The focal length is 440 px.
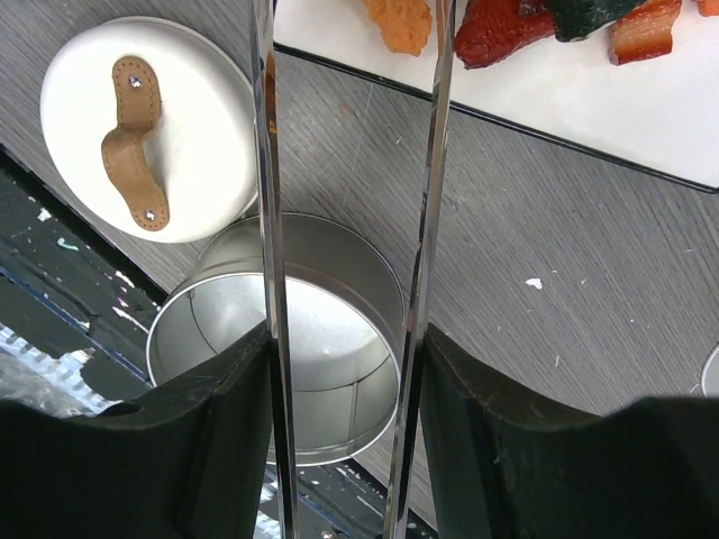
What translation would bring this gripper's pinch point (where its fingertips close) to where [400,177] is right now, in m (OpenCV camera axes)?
(0.027, -0.069, 0.083)

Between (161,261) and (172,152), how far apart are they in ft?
0.284

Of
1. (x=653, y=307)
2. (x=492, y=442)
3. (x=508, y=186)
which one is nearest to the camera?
(x=492, y=442)

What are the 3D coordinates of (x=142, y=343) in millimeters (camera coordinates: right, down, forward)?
(-147, 48, 306)

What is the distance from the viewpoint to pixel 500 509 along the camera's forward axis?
0.065 meters

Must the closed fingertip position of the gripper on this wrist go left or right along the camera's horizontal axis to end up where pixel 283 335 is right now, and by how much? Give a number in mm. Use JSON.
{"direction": "left", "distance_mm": 21}

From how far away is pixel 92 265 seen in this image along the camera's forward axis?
0.905 ft

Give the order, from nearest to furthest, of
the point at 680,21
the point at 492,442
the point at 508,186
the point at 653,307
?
the point at 492,442 → the point at 680,21 → the point at 508,186 → the point at 653,307

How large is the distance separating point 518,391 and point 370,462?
0.990 ft

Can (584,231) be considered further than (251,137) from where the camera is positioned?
Yes

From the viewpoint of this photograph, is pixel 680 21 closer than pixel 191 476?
No

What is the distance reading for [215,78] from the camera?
0.643ft

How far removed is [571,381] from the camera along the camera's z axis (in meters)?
0.296

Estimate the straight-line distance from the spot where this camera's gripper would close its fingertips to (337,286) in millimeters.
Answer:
53

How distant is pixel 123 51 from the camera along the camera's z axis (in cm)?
18.7

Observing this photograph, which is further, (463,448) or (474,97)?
(474,97)

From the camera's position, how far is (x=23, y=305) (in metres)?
0.294

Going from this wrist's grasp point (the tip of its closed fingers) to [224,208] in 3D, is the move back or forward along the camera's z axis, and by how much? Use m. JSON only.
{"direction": "forward", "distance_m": 0.077}

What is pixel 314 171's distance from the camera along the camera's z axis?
0.767 feet

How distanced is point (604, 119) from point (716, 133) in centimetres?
4.7

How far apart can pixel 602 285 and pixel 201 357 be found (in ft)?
0.824

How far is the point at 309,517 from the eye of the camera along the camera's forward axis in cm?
39.9

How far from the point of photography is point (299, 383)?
31.2 cm

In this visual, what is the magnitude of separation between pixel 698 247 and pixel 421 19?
0.648ft

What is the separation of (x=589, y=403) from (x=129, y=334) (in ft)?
1.058

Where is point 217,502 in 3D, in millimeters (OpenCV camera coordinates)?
(-24, 40, 77)

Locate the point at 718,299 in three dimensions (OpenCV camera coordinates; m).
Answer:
(0.213, 0.014, 0.255)
